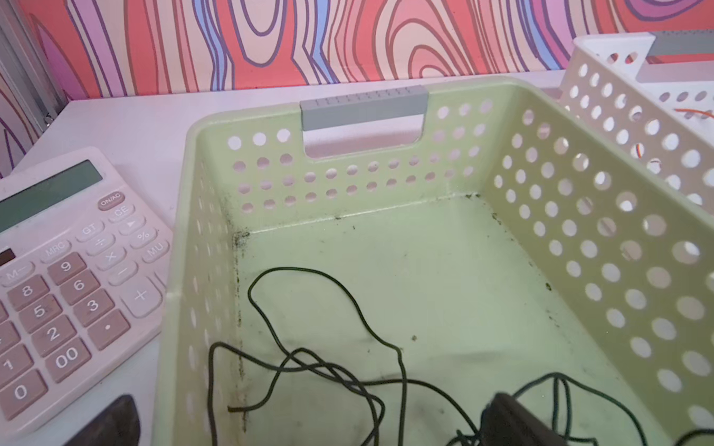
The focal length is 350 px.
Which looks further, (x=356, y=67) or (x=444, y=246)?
(x=356, y=67)

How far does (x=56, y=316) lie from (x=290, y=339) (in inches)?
5.08

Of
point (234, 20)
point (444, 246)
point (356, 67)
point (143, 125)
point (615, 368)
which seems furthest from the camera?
point (356, 67)

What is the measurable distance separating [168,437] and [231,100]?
35.6 centimetres

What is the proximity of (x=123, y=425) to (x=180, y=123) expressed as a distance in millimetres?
324

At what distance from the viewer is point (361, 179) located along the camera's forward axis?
25.2cm

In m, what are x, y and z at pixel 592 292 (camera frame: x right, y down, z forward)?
(0.118, 0.033, 0.199)

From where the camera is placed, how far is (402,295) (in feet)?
0.72

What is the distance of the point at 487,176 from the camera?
0.849 feet

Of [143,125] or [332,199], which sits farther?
[143,125]

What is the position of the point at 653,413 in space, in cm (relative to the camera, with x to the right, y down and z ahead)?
(13.2, 8.0, 18.0)

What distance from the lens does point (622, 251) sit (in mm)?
182

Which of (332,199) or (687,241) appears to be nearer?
(687,241)

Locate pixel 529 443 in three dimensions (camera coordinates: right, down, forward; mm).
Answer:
(35, 42, 79)

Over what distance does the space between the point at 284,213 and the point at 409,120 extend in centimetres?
10.4

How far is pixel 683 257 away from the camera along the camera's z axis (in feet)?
0.53

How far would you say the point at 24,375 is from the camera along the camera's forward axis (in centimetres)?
15.5

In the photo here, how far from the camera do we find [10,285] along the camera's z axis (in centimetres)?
18.0

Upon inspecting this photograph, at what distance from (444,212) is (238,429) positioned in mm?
188

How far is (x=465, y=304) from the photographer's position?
219 mm

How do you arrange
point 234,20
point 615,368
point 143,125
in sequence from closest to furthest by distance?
point 615,368 < point 143,125 < point 234,20

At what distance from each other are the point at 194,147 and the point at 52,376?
127 millimetres

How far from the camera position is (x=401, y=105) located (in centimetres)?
22.6
